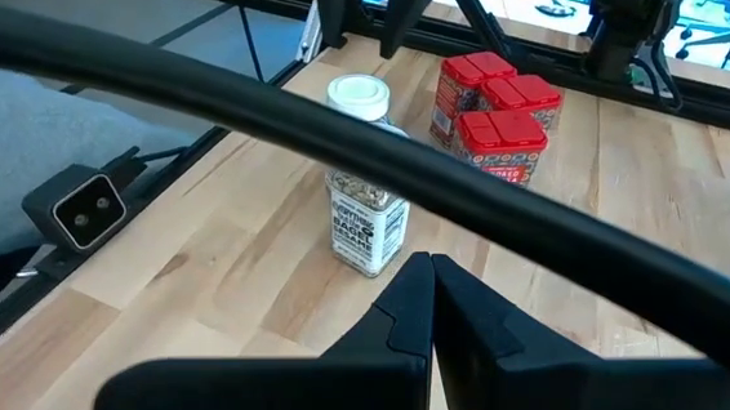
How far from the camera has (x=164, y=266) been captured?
319 millimetres

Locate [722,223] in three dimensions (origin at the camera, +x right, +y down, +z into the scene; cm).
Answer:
(33.9, 1.8, 37.4)

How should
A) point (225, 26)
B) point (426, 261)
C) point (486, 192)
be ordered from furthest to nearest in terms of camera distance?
point (225, 26) > point (426, 261) > point (486, 192)

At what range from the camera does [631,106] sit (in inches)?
20.11

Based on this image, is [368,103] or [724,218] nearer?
[368,103]

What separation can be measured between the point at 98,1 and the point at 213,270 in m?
3.13

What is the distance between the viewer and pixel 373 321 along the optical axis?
69mm

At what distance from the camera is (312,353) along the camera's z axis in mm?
276

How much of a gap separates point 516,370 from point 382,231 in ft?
0.74

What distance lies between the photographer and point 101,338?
279 mm

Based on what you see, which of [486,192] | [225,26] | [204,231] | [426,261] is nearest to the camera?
[486,192]

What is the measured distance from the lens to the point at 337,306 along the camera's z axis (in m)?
0.30

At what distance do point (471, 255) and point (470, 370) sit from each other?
0.910 ft

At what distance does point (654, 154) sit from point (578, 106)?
10.6 centimetres

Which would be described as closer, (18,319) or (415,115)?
(18,319)

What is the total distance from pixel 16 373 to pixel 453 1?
0.73m

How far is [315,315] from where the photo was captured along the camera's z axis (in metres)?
0.29

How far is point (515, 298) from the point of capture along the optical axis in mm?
310

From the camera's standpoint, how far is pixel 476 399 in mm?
65

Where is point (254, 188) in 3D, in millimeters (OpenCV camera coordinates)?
(-98, -14, 380)

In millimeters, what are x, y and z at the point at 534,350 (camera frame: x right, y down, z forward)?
(24, 21, 59)

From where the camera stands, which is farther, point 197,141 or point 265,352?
point 197,141

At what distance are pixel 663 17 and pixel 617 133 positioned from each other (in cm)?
13.6
